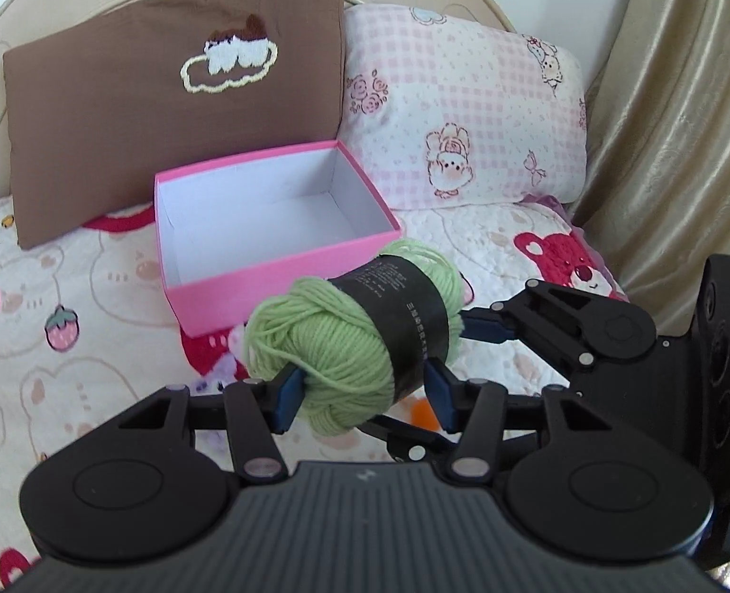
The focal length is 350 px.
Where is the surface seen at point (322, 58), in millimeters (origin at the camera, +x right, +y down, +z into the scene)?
(-69, -382, 473)

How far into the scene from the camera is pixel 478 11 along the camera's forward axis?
528mm

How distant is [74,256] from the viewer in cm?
44.1

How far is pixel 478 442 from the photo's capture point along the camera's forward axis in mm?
68

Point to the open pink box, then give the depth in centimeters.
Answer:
(267, 275), 39.6 centimeters

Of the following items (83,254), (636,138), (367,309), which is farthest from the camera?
(636,138)

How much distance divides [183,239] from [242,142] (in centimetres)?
18.3

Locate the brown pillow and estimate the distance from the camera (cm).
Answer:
(124, 109), 40.2 cm

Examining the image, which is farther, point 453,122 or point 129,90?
point 453,122

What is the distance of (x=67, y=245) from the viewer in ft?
1.465

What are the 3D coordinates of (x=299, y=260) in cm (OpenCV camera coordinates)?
(-7.5, -4.2, 39.9)

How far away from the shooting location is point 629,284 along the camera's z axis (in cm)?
75.8

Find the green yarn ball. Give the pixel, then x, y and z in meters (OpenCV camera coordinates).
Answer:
[357,336], at (-0.003, 0.016, 0.144)

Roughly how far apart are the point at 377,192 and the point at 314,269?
13.8cm

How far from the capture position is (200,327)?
1.379ft

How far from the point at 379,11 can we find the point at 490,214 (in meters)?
0.438

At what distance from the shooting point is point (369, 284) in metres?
0.159

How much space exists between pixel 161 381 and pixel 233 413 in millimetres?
374

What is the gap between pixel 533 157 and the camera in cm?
64.3

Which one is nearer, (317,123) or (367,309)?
(367,309)
